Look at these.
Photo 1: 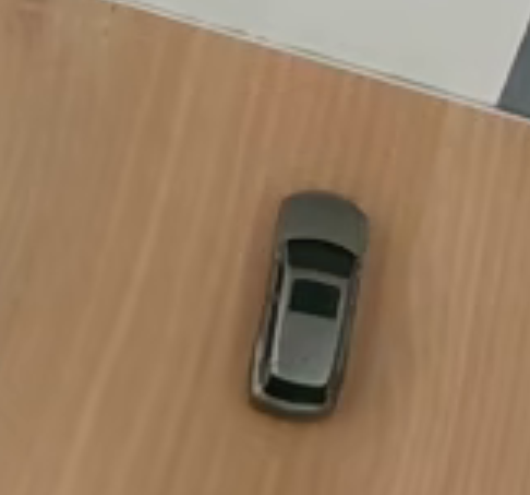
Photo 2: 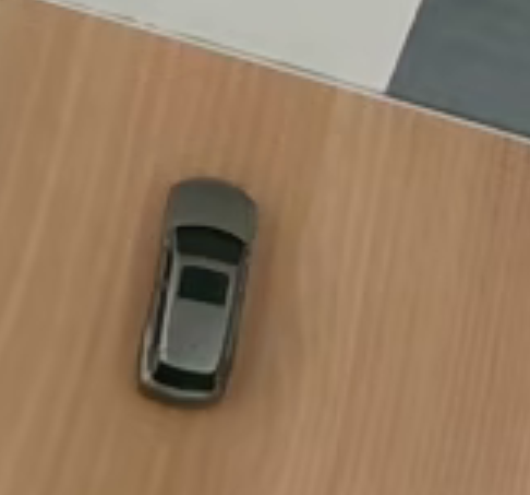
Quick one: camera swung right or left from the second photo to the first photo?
left

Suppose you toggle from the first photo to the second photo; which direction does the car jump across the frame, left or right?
left

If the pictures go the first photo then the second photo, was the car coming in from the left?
no

